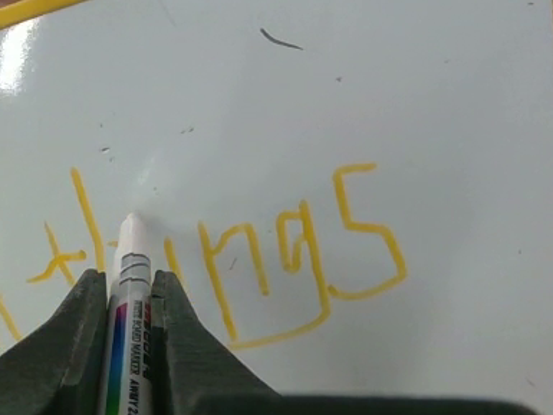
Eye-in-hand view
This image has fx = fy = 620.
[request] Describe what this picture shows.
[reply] A black gripper holds a mostly white marker in front of a pale, glossy board with yellow handwriting on it.
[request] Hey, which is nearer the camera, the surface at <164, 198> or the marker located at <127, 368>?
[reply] The marker located at <127, 368>.
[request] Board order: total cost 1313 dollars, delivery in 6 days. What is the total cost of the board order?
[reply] 1313 dollars
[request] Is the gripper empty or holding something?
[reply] The gripper is holding something between its fingers.
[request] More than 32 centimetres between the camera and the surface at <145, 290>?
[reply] No.
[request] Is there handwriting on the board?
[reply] Yes, there is handwriting on the board.
